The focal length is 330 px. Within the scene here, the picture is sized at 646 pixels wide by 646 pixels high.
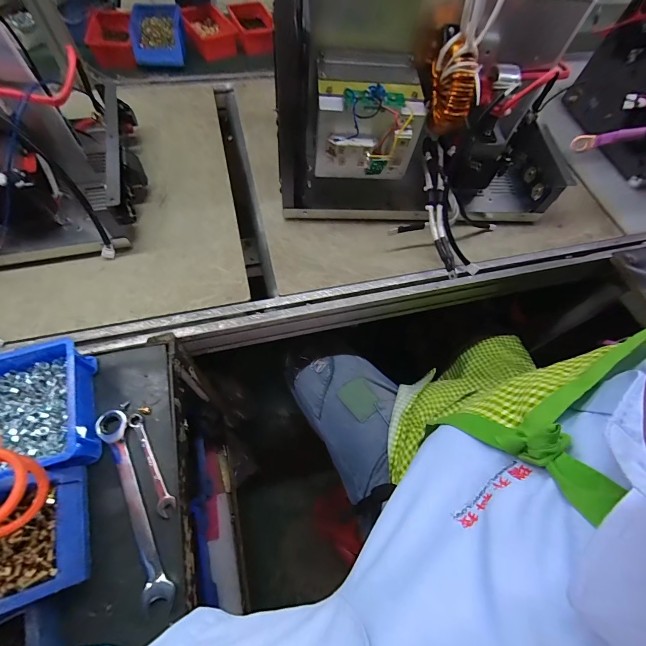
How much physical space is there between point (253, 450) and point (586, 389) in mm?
982

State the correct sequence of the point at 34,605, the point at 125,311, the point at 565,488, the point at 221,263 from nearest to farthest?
1. the point at 565,488
2. the point at 34,605
3. the point at 125,311
4. the point at 221,263

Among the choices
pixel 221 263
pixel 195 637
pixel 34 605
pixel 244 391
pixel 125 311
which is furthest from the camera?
pixel 244 391

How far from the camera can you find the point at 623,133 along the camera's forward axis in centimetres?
34.3

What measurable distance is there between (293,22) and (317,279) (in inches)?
12.96

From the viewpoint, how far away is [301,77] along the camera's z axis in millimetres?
410

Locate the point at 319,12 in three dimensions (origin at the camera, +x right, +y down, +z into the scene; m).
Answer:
(-0.005, -0.470, 0.503)

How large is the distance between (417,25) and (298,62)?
0.285 m

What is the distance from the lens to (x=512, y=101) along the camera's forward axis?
1.600 ft

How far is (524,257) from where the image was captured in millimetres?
626

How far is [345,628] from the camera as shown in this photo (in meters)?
0.161

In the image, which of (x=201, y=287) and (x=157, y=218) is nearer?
(x=201, y=287)

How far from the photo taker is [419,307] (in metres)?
0.619

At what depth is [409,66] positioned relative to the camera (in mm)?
537

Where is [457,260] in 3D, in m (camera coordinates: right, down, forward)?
(0.243, -0.114, 0.601)

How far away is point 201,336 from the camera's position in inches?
20.19

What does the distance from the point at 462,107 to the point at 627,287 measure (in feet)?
1.544

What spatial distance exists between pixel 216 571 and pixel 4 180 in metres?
0.790

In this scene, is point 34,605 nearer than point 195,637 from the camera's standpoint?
No

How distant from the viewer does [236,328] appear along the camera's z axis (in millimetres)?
522

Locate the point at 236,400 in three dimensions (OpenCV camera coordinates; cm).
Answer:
(-28.6, 25.5, 109.7)

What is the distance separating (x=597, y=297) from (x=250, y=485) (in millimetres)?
997

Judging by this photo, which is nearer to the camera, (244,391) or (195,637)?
(195,637)
